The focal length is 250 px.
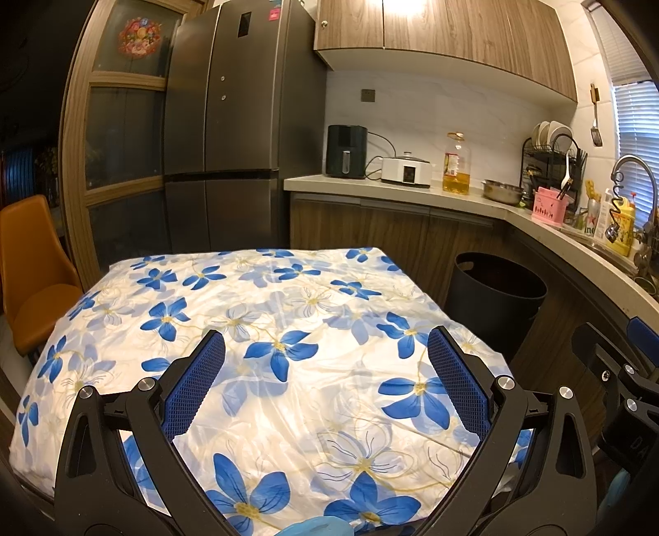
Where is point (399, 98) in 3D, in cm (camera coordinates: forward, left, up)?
(125.7, -44.6, 100.6)

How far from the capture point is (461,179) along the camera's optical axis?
1.15 meters

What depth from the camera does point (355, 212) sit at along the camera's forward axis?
1048mm

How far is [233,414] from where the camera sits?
21.5 centimetres

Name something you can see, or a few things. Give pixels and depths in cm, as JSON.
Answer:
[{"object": "flowered worktop", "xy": [288, 313], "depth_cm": 39.4}]

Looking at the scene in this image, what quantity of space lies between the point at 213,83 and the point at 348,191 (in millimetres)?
820

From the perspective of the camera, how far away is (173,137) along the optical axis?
100.3 cm

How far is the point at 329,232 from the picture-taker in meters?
1.11

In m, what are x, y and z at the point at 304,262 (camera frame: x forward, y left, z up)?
(0.615, 0.054, 0.002)

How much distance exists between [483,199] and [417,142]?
0.54 m

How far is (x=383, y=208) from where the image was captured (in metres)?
1.01

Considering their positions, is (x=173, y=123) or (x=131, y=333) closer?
(x=131, y=333)

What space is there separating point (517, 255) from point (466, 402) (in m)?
0.96

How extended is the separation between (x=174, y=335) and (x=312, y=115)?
130.5cm

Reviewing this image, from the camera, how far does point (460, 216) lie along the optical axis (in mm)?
925

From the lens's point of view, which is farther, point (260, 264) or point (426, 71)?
point (426, 71)

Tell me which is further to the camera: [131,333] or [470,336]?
[470,336]

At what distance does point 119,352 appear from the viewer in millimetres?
245
